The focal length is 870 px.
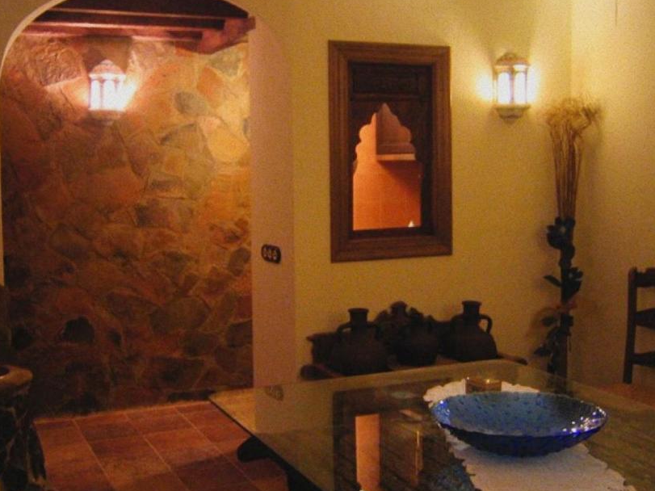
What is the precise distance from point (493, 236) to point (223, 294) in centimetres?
172

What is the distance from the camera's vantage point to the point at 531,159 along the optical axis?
14.6ft

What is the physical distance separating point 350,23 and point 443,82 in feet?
1.83

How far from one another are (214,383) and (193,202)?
1.12 m

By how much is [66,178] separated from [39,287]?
24.9 inches

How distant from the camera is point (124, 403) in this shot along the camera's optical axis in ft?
16.6

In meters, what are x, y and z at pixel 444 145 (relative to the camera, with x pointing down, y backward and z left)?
(-0.48, -4.22, -0.57)

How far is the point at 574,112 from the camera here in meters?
4.35

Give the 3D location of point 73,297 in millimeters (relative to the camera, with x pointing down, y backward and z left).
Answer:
(296, -4880, 1439)

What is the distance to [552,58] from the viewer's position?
14.6ft

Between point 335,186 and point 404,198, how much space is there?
430 millimetres

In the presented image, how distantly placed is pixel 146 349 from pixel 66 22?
191cm

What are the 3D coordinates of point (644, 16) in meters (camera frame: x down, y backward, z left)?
(-1.05, -4.02, -1.46)

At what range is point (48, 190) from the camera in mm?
4782

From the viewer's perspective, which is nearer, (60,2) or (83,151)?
(60,2)

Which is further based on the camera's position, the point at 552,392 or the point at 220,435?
the point at 220,435

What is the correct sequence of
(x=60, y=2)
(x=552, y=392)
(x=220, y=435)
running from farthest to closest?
(x=220, y=435) → (x=60, y=2) → (x=552, y=392)

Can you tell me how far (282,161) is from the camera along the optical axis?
4088mm

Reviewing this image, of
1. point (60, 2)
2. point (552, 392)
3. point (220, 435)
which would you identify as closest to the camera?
point (552, 392)

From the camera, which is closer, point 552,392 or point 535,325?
point 552,392

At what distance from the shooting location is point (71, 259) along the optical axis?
4855mm

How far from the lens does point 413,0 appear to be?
4.13m

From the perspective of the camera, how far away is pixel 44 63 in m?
4.74
